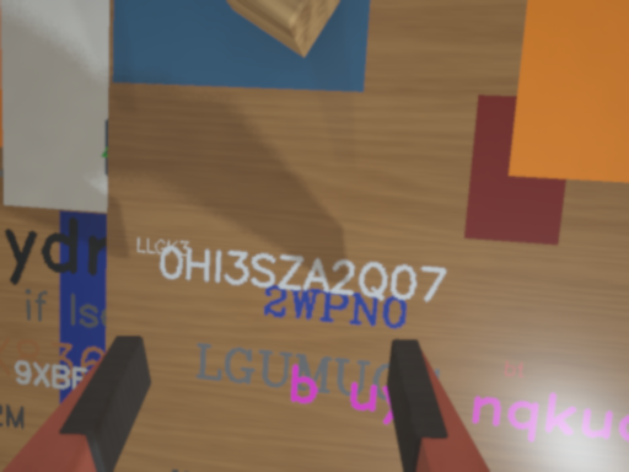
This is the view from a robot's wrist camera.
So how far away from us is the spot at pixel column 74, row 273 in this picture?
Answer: 6.3 inches
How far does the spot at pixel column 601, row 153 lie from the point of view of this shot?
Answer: 5.3 inches
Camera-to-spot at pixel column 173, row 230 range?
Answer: 6.1 inches
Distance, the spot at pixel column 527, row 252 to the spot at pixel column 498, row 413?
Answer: 2.1 inches
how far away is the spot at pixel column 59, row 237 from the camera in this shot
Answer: 6.3 inches
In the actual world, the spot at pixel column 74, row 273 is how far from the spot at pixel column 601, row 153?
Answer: 7.0 inches
